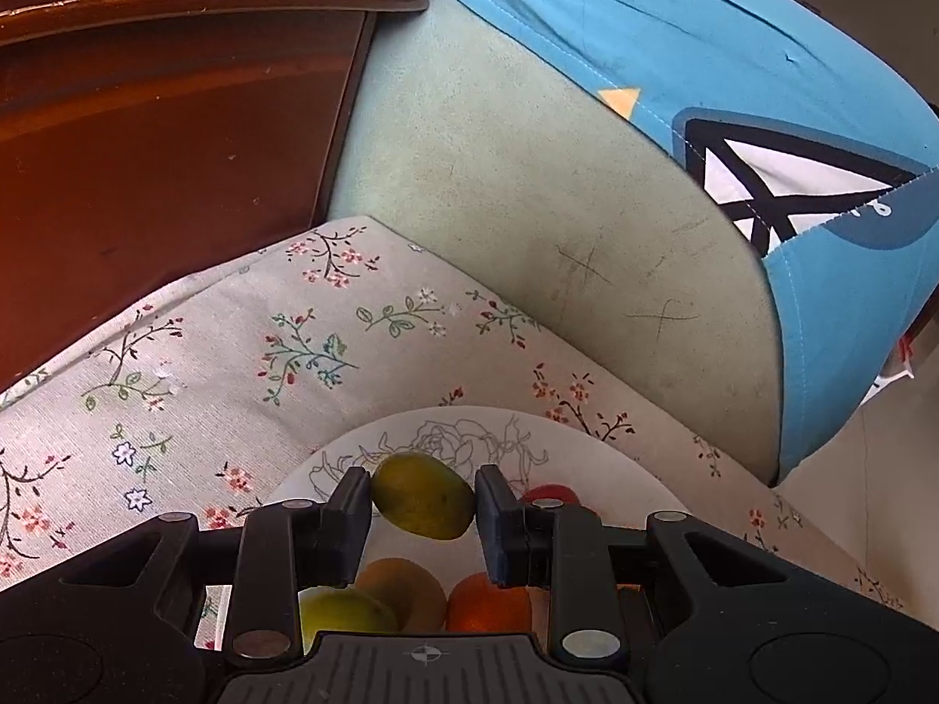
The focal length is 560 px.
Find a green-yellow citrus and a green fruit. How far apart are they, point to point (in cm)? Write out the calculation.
Green-yellow citrus: pixel (422, 496), depth ≈ 14.3 cm
Green fruit: pixel (345, 614), depth ≈ 13.8 cm
Offset in the image plane ≈ 3.9 cm
Depth offset = 14.3 - 13.8 = 0.5 cm
Distance = √(offset in the image plane² + depth offset²) = √(3.9² + 0.5²) = 3.9 cm
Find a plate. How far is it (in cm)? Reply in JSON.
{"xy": [586, 457], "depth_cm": 23.6}
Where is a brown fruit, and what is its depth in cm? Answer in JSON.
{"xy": [404, 588], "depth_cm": 15.8}
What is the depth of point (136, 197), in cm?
20.0
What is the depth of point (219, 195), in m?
0.24
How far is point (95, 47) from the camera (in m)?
0.14
